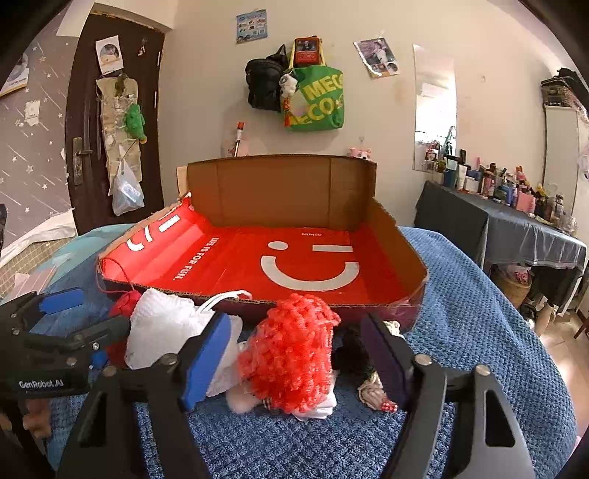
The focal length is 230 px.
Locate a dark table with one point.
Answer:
(515, 228)

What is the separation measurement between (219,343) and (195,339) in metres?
0.014

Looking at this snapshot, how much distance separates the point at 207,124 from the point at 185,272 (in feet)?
4.392

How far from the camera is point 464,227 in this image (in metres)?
0.748

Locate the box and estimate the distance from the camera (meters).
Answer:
(245, 258), 0.320 meters

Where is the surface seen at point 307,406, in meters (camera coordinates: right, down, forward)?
(0.007, 0.085, 0.106)

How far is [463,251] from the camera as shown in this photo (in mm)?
750

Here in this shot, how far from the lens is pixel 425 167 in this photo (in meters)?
1.141

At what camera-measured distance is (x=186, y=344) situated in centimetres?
7.9

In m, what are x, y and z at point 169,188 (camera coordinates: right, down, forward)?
(-0.938, -0.508, 1.451)

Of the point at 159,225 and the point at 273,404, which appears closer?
the point at 273,404

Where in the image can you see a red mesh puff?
(295, 353)

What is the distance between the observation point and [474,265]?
293mm

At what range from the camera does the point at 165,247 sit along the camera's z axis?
0.314m

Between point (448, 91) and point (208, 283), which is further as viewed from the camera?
point (448, 91)

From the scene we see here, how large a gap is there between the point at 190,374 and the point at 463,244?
1019 millimetres

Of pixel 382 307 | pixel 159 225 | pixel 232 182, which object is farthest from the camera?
pixel 232 182

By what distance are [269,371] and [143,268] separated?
0.828 ft

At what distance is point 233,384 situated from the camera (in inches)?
4.95

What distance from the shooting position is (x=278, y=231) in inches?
16.23
